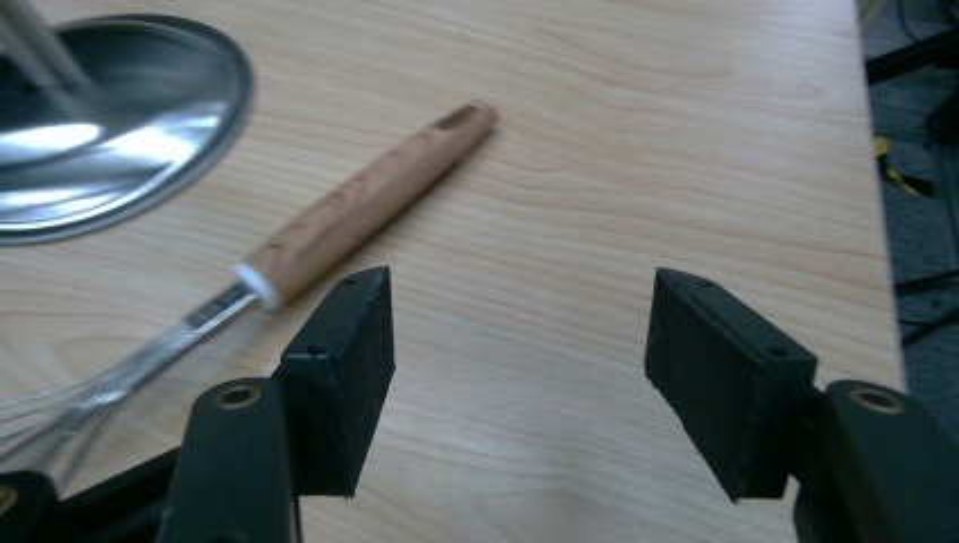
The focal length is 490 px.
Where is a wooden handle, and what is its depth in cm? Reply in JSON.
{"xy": [304, 250], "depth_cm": 16.0}
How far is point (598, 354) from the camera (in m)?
0.16
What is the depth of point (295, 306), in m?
0.17
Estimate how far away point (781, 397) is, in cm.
7.0
